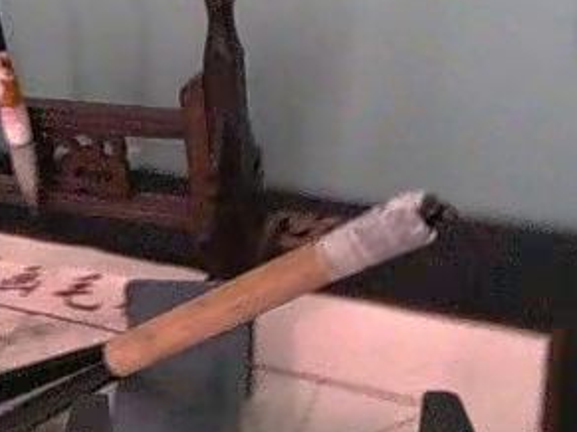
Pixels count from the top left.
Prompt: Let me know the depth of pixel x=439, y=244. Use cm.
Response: 42.3 cm

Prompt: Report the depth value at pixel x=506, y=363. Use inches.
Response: 13.6 in

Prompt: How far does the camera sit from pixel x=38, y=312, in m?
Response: 0.388 m

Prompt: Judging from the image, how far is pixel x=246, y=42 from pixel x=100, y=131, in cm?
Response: 12.6 cm

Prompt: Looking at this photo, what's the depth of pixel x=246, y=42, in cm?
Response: 43.5 cm

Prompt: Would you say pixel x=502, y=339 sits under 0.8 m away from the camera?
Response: yes

